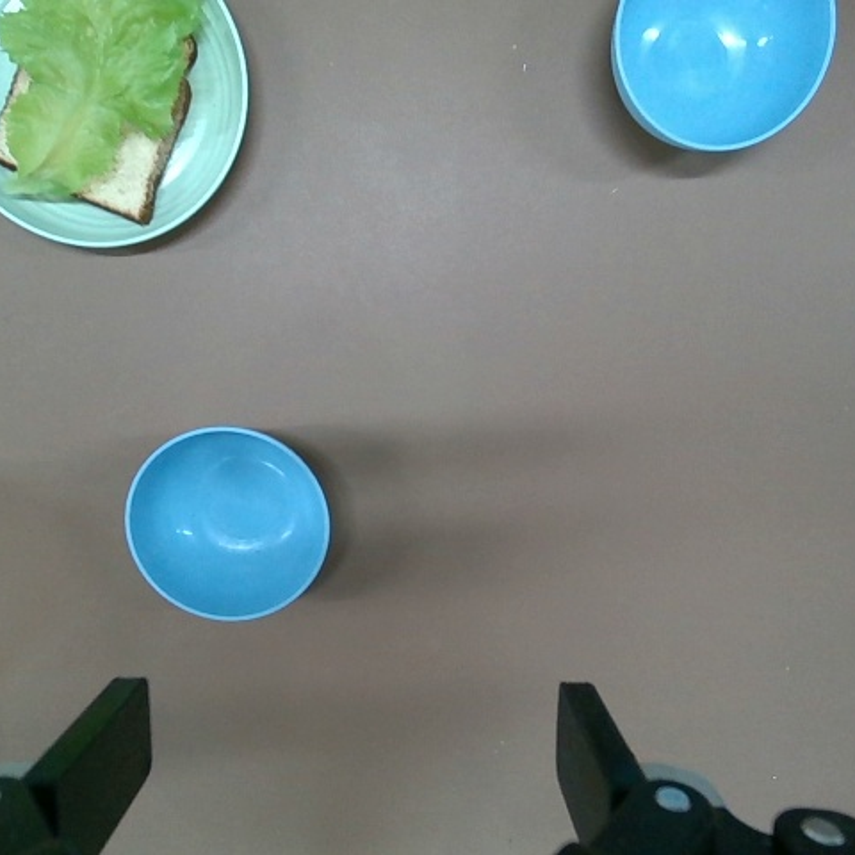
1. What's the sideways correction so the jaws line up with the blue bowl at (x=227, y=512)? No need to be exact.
Left by 12 centimetres
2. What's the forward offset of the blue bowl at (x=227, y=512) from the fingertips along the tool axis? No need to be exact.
33 centimetres
